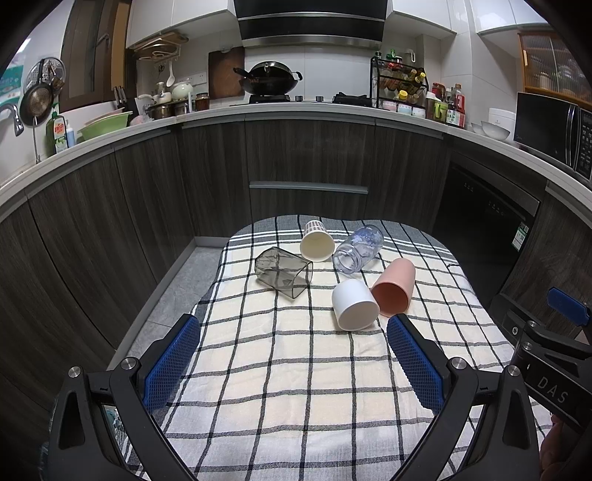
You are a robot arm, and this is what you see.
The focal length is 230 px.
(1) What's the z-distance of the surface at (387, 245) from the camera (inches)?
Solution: 21.9 in from the camera.
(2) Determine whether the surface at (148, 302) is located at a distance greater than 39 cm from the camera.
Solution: yes
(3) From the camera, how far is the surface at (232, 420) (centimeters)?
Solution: 22.4 cm, roughly.
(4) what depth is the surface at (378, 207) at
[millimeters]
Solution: The camera is 1107 mm from the surface at (378, 207).
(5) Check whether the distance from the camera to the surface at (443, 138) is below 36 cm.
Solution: no
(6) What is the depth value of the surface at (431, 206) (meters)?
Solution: The depth is 1.049 m.
